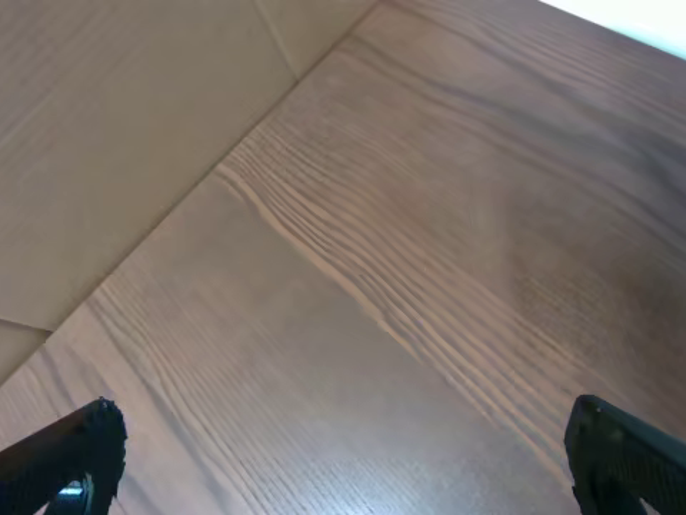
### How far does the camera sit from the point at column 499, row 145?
42.6 cm

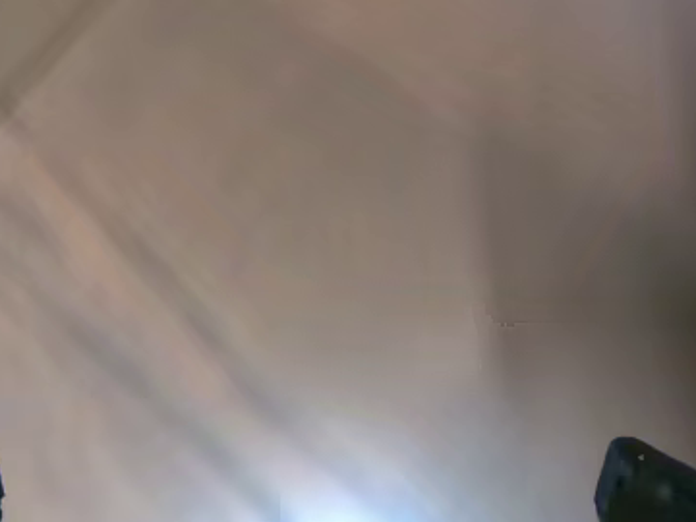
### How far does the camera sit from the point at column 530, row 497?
29.4 cm

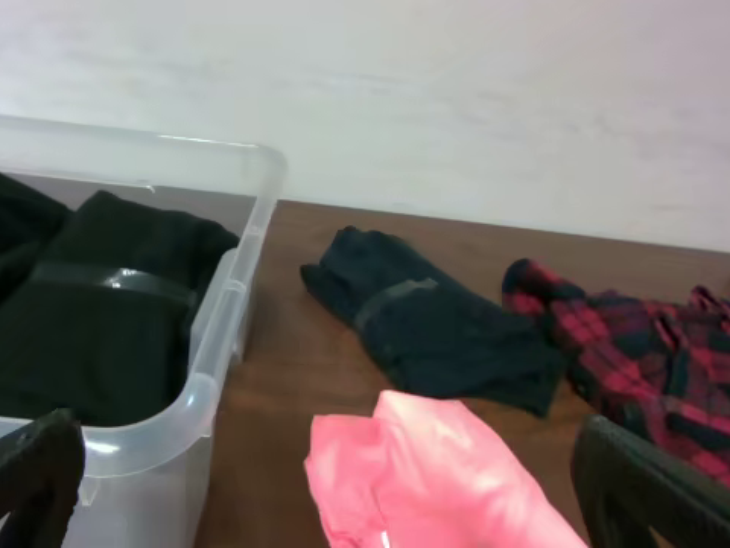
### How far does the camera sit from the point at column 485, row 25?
53.4 cm

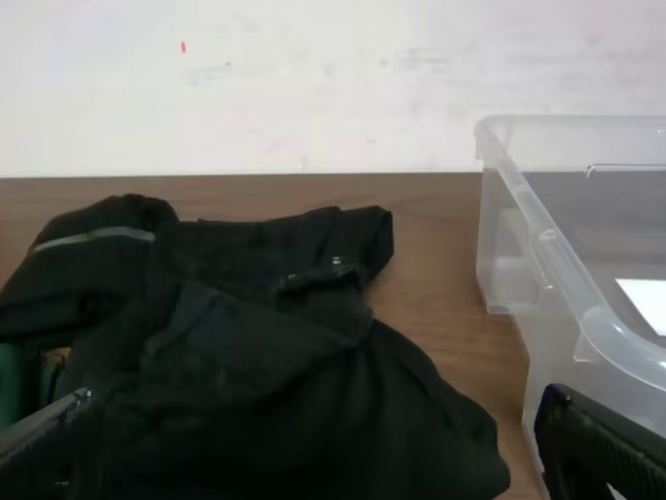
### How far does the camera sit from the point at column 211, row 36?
52.8 cm

